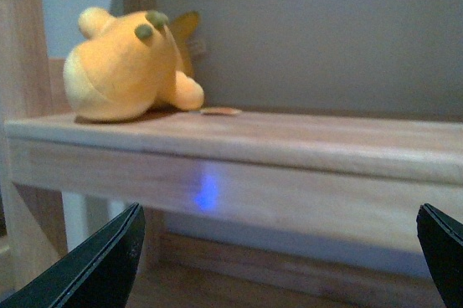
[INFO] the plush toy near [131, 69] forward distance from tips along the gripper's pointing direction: 28 centimeters
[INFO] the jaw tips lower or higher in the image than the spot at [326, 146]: Lower
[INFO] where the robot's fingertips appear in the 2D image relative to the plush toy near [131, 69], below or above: Below
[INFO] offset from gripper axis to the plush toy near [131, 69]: Left: 14 centimeters and down: 4 centimeters
